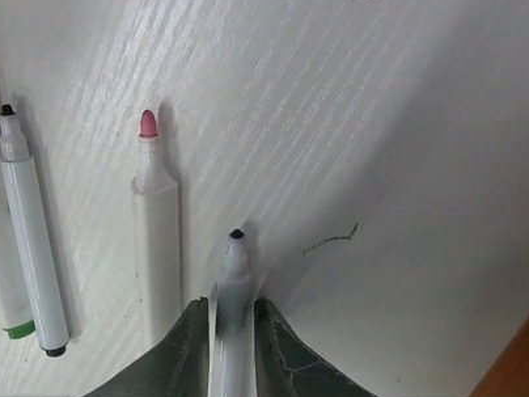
Q1. Determine whether the uncapped pen seen at [228, 366] is within 1.3 inches of the end-effector fingertips. True or false?
A1. true

